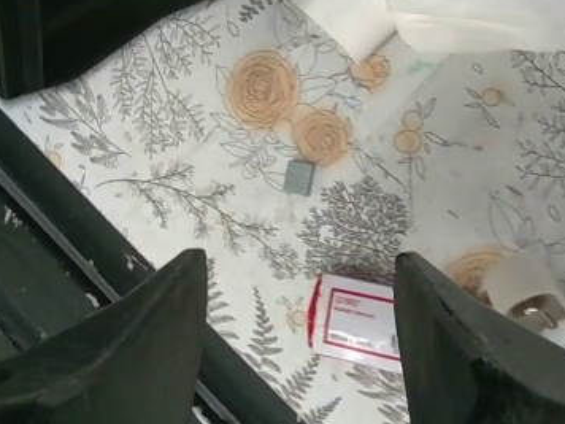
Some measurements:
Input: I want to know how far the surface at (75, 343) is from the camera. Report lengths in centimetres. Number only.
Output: 9.1
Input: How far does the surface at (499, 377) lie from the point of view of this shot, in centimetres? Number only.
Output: 7.6
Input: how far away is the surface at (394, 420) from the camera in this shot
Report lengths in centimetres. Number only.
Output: 29.5
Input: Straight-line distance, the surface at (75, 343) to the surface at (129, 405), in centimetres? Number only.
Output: 1.3
